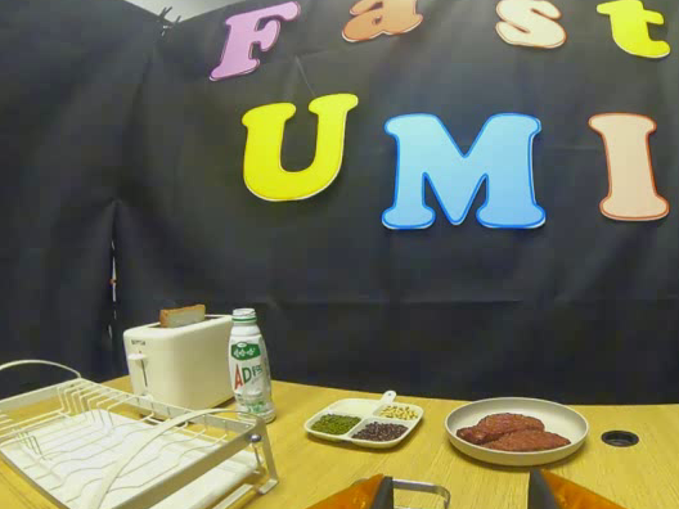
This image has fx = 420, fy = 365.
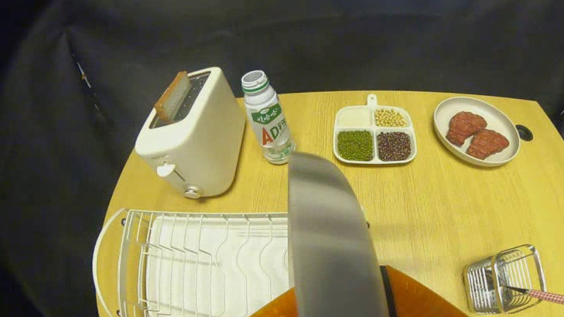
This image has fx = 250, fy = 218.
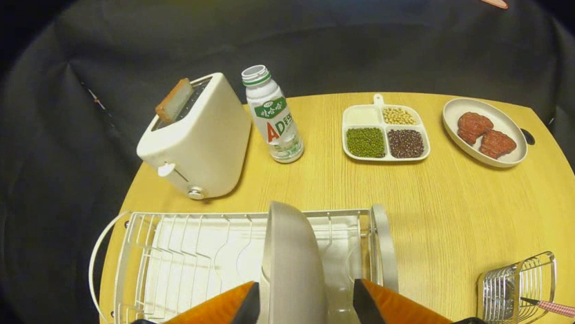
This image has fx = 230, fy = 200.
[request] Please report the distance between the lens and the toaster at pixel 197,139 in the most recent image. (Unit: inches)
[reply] Maybe 11.8 inches.
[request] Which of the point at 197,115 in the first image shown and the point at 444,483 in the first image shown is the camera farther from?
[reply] The point at 197,115 in the first image shown lies farther out.
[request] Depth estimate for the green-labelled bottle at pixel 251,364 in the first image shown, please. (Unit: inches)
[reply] Its depth is about 23.9 inches.
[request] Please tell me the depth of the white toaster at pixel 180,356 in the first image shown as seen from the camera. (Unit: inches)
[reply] That's 24.0 inches.
